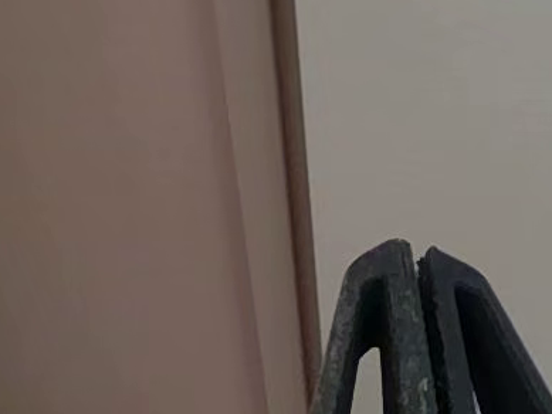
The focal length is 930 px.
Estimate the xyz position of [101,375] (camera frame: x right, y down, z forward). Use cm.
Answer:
(-14.6, 14.3, 77.4)

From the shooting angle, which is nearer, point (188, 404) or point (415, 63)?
point (415, 63)

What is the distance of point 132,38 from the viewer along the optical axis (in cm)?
59.9

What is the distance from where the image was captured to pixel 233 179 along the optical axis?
25.39 inches

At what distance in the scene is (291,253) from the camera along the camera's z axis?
65.0 cm

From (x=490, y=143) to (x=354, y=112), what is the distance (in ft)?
0.29

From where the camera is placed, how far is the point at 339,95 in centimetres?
56.7

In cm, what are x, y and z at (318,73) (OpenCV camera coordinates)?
(2.7, -7.9, 56.0)

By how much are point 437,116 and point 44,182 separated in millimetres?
282

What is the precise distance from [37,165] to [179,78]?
0.417 feet

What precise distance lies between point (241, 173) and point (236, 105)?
0.05 meters

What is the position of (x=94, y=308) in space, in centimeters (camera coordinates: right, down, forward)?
(-14.2, 8.1, 73.0)

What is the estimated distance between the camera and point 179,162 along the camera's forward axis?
64.5 centimetres

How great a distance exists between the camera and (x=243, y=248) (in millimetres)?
676

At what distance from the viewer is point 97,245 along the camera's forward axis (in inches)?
27.34

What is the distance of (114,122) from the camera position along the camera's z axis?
0.63 m

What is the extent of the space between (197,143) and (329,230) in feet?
0.35

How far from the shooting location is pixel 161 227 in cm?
67.9

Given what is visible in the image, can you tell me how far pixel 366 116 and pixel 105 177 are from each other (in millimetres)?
199
